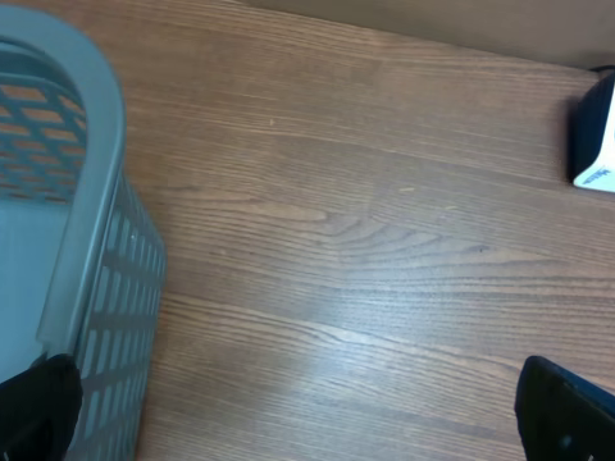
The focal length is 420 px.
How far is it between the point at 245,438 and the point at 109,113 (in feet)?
1.154

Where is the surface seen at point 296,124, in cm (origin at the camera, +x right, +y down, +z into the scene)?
(-1.3, -12.7, 50.1)

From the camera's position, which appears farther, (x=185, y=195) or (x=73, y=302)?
(x=185, y=195)

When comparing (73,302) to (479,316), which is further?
(479,316)

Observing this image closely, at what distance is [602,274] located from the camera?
18.78 inches

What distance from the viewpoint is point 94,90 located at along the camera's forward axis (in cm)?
18.4

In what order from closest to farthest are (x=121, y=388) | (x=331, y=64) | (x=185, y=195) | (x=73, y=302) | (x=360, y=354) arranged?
(x=73, y=302), (x=121, y=388), (x=360, y=354), (x=185, y=195), (x=331, y=64)

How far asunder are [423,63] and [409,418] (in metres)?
0.420

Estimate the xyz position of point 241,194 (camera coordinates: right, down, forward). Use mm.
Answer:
(-76, -42, 476)

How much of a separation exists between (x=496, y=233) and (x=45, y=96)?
45.1cm

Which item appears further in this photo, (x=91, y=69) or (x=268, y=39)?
(x=268, y=39)

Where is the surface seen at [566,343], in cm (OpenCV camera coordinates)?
(28.1, 12.3, 45.6)

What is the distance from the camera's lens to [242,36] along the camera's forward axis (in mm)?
527

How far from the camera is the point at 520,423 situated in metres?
0.087

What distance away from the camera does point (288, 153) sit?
0.492 metres

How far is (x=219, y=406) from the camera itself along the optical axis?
0.421 m

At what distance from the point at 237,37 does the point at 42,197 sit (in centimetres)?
30.1

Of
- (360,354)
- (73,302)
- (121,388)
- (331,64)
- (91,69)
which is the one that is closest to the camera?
(73,302)

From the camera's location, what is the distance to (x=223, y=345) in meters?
0.435

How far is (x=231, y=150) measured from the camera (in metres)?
0.489

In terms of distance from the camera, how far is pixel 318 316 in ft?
1.469

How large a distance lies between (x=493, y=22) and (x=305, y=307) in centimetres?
40.6

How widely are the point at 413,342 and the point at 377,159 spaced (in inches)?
8.33
